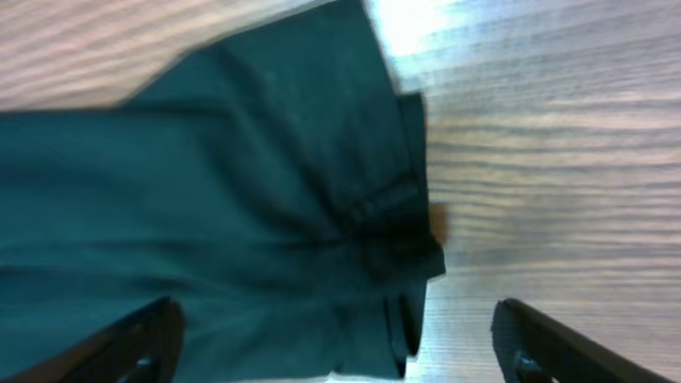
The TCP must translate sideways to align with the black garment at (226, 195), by 63 mm left.
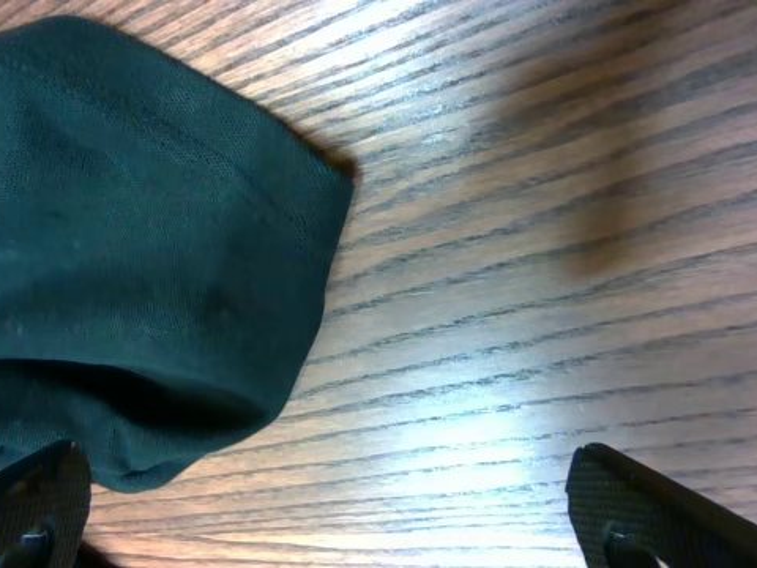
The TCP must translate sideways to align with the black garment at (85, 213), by 67 mm left.
